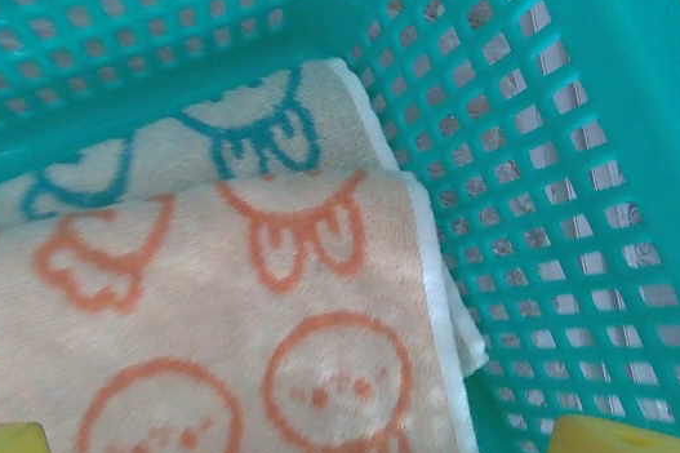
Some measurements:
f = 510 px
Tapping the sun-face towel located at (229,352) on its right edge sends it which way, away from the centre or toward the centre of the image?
away from the centre
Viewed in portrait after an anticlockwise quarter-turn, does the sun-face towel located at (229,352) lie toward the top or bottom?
bottom
